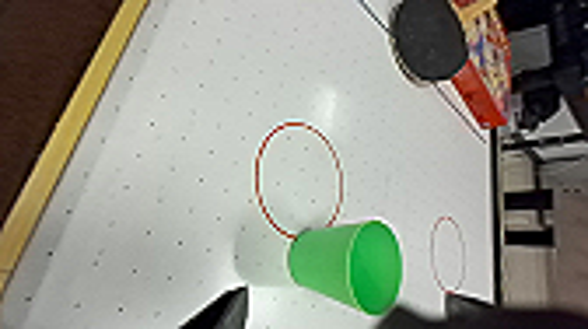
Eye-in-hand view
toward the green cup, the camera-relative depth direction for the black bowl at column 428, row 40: closer
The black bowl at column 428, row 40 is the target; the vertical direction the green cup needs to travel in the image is up.
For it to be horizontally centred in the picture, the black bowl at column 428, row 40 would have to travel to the left.
